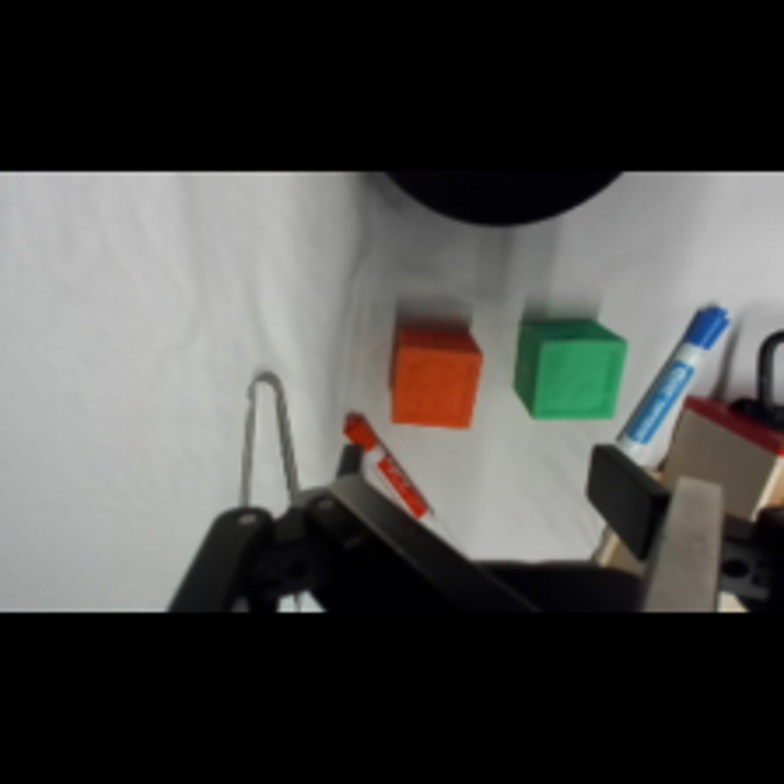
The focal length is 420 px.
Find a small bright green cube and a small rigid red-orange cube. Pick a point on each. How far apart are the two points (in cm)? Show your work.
Small bright green cube: at (568, 365), depth ≈ 28.1 cm
Small rigid red-orange cube: at (435, 372), depth ≈ 28.0 cm
Offset across the image ≈ 8.8 cm
Depth offset = 28.1 - 28.0 = 0.1 cm
Straight-line distance = sqrt(offset across the image^2 + depth offset^2) = sqrt(8.8^2 + 0.1^2) = 8.8 cm
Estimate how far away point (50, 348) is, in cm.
32.5
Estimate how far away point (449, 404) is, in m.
0.289
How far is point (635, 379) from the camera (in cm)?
33.7
